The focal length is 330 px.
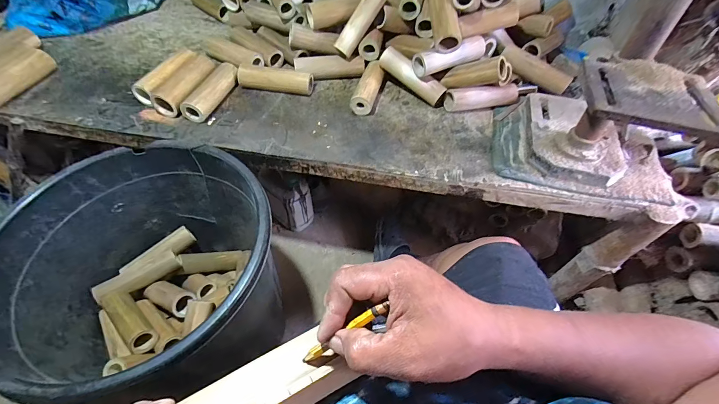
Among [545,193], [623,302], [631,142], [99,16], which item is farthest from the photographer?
[99,16]

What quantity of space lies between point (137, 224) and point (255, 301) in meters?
0.410

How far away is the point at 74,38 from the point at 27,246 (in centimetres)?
69.8

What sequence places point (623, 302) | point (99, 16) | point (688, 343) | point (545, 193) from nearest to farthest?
point (688, 343) → point (545, 193) → point (623, 302) → point (99, 16)

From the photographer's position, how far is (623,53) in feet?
1.767

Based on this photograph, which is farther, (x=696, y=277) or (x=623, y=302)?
(x=623, y=302)

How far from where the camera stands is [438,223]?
1133mm

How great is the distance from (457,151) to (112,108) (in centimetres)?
81.4

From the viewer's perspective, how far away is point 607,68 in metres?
0.515

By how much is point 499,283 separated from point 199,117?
702 millimetres

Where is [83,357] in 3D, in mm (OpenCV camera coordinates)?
(-575, 324, 692)

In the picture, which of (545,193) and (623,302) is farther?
(623,302)

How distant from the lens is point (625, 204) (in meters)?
0.642

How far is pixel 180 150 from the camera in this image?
720 millimetres

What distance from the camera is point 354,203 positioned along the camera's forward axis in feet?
4.045

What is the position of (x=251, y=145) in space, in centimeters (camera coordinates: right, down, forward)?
(-23.6, -12.3, 72.8)

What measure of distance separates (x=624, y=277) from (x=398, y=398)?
0.909m

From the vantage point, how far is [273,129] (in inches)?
30.07

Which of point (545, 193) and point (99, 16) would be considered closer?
point (545, 193)

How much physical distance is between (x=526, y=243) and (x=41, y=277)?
116.5 centimetres

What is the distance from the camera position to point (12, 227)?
612 millimetres

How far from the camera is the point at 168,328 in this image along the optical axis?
2.341 feet

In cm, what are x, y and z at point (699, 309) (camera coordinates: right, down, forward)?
(76.9, 24.4, 75.2)
